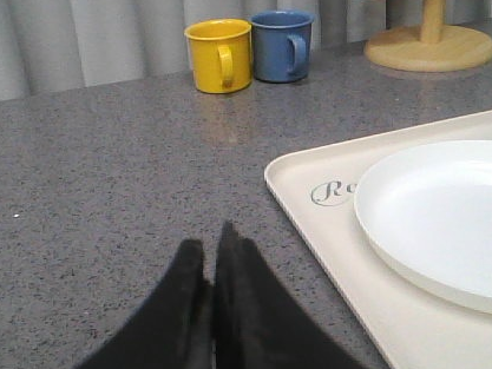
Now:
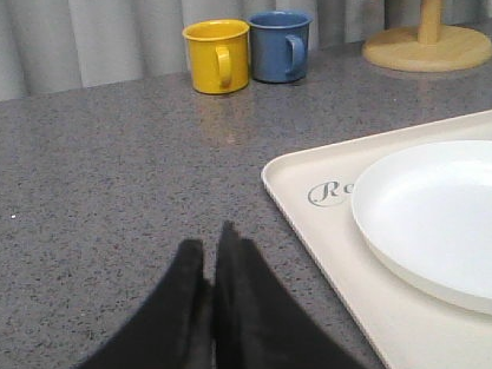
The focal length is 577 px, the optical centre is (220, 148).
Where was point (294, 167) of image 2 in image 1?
[296, 167]
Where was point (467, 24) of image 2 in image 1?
[469, 24]
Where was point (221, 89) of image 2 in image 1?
[223, 88]
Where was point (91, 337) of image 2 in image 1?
[95, 336]
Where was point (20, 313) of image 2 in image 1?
[24, 311]
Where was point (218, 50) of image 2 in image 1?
[220, 49]
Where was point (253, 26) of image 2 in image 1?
[255, 26]
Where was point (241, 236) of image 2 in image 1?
[242, 236]
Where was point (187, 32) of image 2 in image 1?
[188, 31]
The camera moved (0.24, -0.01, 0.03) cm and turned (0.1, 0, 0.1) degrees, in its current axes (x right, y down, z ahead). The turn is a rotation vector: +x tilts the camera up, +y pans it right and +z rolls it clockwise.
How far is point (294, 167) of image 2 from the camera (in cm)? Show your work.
Match in image 1: (296, 167)
Lens distortion: small
Corrected for the turn = (296, 167) rotated by (-0.1, 0, -0.1) degrees = (296, 168)
Parallax in x = 296 - 294 = 2 px, too small to triangulate
Depth by eye ≈ 48.6 cm
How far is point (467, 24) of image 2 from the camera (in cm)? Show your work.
Match in image 1: (469, 24)
Lens distortion: small
Corrected for the turn = (469, 24) rotated by (-0.1, 0, -0.1) degrees = (469, 25)
Parallax in x = 469 - 467 = 2 px, too small to triangulate
Depth by eye ≈ 81.6 cm
